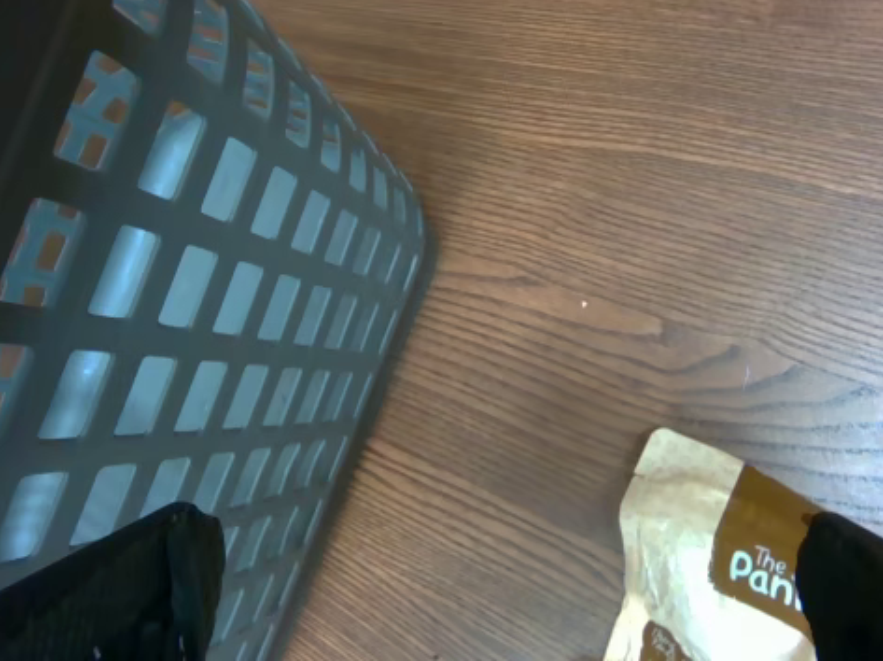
What's the distance from my viewpoint to the dark grey slotted plastic basket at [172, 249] (inches)? 6.9 inches
What's the lateral misalignment of the dark grey slotted plastic basket relative to the jaws (inches)? 3.8 inches to the left
